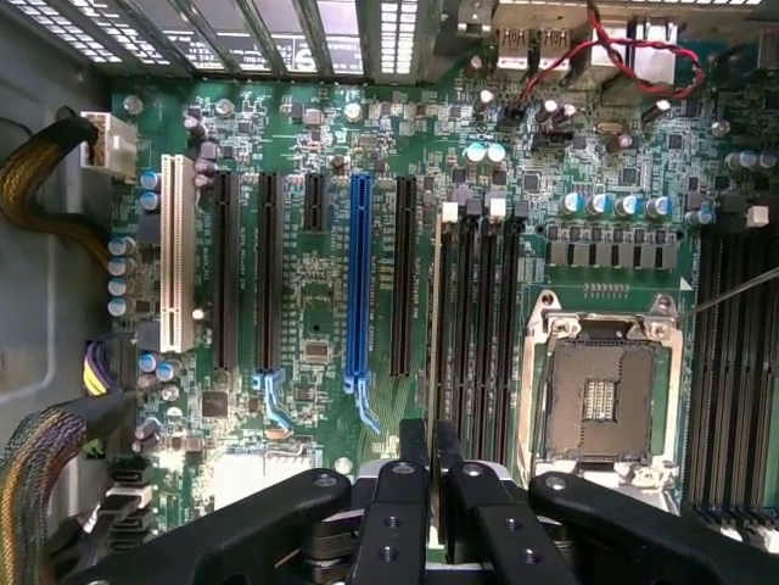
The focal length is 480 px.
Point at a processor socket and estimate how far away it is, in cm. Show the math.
Pixel: (597, 390)
Edge pixels: (522, 385), (678, 391)
Apparent size = sqrt((678 - 522)**2 + (391 - 385)**2) = 156 px
Physical size ~ 7.6 cm
Depth = focal length * physical size / apparent size = 480 * 7.6 / 156 = 23.4 cm
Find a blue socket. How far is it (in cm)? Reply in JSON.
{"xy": [359, 280], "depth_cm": 21.5}
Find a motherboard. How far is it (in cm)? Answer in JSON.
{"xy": [318, 306], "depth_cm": 22.1}
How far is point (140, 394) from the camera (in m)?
0.221
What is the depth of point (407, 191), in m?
0.211
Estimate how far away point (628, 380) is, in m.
0.224
